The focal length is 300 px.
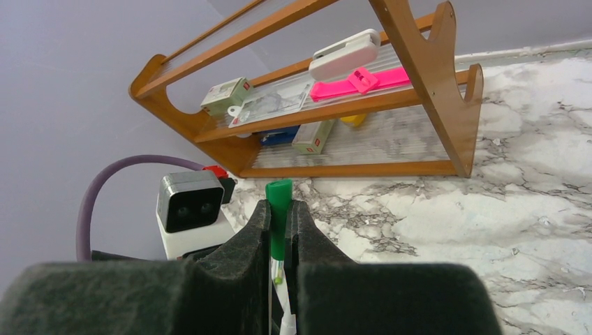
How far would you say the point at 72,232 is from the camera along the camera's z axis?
2.040 ft

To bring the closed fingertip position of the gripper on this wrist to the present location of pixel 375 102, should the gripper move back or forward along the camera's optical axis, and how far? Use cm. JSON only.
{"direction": "forward", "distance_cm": 19.4}

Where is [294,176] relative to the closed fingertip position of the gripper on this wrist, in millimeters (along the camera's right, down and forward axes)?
(0, -4, 461)

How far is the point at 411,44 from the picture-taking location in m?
0.264

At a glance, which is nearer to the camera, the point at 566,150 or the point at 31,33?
the point at 566,150

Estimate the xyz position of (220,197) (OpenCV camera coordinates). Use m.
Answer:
(-0.061, 0.022, 0.235)

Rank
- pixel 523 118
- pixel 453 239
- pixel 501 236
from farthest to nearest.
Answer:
pixel 523 118 → pixel 453 239 → pixel 501 236

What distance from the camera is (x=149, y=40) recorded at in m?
0.678

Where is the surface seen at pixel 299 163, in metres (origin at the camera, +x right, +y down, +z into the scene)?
(0.002, -0.012, 0.631)

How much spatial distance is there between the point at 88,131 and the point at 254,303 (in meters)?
0.712

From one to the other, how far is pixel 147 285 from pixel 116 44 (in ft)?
2.501

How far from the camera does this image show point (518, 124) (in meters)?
0.396

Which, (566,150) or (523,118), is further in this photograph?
(523,118)

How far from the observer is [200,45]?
0.464 metres

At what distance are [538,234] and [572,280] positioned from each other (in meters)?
0.049

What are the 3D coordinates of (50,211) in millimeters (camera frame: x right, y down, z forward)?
(-492, 83, 595)

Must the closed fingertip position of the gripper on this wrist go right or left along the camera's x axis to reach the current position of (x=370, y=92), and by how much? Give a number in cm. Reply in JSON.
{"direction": "right", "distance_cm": 9.3}

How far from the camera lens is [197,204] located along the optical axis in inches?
8.87

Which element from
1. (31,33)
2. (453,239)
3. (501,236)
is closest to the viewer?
(501,236)

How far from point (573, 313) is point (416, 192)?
20.5cm

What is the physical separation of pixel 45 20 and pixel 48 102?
152 mm

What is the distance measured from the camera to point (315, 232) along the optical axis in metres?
0.100

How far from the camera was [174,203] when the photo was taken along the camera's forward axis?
21.3cm

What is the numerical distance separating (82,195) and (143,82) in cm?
28.0

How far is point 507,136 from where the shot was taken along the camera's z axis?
0.395 m

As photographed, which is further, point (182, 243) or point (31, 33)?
point (31, 33)

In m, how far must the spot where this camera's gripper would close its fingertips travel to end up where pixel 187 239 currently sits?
0.118
